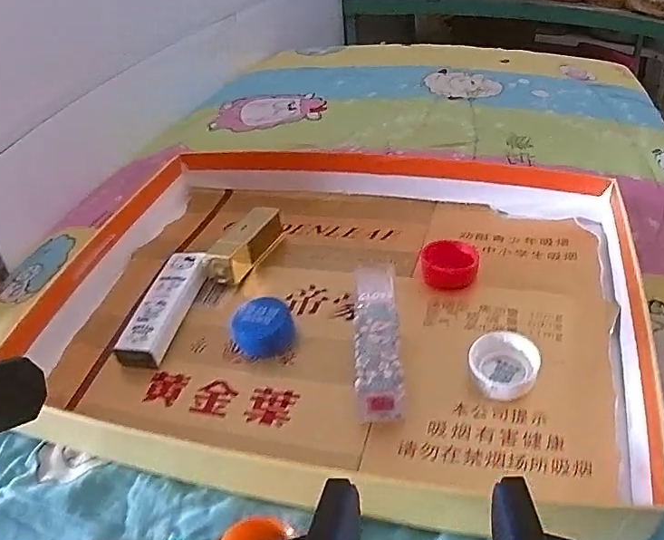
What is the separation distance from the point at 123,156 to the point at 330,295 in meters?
0.318

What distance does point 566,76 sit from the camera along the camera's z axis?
0.590 meters

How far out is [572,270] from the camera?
11.13 inches

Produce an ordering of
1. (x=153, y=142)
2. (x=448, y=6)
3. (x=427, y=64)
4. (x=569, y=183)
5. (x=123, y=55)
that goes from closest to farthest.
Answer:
(x=569, y=183), (x=123, y=55), (x=153, y=142), (x=427, y=64), (x=448, y=6)

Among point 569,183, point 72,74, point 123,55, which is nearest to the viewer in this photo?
point 569,183

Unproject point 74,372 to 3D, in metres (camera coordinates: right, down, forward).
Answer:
(-0.138, 0.049, 0.269)

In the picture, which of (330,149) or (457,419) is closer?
(457,419)

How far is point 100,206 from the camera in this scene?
0.421 metres

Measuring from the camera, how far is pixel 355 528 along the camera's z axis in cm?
10.7

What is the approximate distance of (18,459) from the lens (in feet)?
0.747

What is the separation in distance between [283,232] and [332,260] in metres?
0.050

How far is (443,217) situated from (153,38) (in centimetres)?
37.6

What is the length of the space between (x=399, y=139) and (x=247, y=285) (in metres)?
0.213

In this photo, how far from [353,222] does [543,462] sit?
19.6 centimetres

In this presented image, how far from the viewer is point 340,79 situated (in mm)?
612

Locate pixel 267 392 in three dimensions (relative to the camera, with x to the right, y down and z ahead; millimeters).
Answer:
(-29, 53, 241)

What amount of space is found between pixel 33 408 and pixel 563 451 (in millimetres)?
191

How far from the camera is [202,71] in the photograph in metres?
0.623

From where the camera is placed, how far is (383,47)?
28.56 inches

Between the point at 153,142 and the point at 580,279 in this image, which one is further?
the point at 153,142

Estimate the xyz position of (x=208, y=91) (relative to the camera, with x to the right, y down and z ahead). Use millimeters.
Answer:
(-153, -217, 641)

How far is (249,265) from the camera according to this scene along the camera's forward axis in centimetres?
31.0

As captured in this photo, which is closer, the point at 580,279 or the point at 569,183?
the point at 580,279
